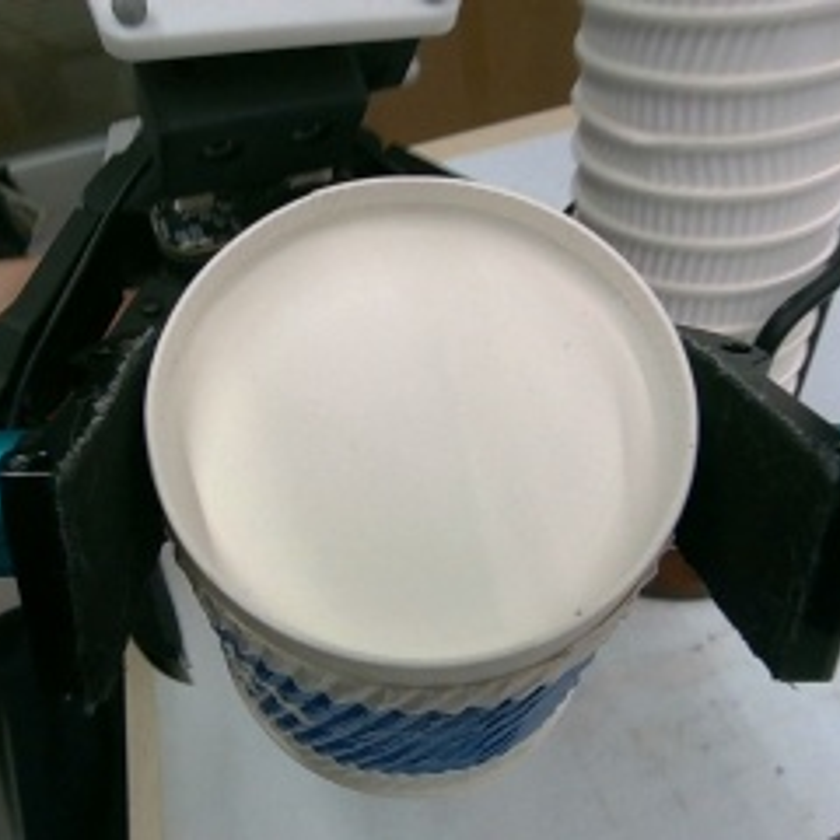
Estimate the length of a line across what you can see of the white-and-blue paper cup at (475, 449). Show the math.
True span ≈ 6.2 cm
Edges: (191, 575), (681, 358)
Span in pixels = √((681 − 191)² + (575 − 358)²) = 536 px
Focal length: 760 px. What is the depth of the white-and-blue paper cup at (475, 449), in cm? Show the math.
Depth = focal length × true span ÷ span in pixels = 760 × 6.2 ÷ 536 = 8.8 cm
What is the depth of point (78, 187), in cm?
221.1
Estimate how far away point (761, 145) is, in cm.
18.8
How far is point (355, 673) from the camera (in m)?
0.079
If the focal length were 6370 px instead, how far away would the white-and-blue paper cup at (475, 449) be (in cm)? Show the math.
Depth = focal length × true span ÷ span in pixels = 6370 × 6.2 ÷ 536 = 73.7 cm
